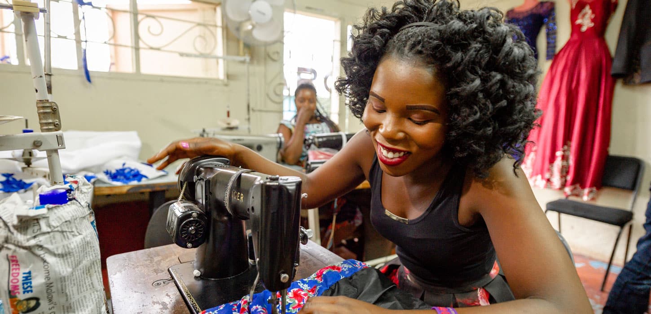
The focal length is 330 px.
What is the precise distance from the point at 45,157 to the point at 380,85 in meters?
1.89

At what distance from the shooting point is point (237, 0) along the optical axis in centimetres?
279

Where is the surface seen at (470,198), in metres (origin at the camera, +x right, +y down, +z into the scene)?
(0.36, 0.10, 0.81)

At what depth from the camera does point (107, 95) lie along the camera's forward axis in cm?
263

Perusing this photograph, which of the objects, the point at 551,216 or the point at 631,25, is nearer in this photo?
the point at 631,25

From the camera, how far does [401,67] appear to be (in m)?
0.71

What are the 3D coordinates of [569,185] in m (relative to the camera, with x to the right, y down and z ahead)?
(2.03, 0.23, 2.74)

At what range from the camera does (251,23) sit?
114 inches

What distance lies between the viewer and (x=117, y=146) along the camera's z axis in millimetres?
2139

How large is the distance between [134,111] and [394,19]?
263cm

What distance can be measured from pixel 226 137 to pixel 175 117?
122cm

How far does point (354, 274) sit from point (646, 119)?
315 centimetres

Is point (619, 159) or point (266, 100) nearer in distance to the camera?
point (619, 159)

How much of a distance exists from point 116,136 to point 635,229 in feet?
13.6

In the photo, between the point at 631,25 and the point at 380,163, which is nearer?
the point at 380,163

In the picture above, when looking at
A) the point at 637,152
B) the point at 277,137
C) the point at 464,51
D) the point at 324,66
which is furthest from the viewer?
the point at 324,66

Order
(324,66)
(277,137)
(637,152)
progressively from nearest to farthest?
(277,137) < (637,152) < (324,66)

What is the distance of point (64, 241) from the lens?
0.51 meters

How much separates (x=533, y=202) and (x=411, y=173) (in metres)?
0.30

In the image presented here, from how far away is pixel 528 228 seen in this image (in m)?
0.69

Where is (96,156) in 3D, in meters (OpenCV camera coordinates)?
(-1.36, 0.00, 1.94)

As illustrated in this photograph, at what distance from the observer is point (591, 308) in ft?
2.10

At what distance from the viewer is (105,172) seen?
1.92 meters
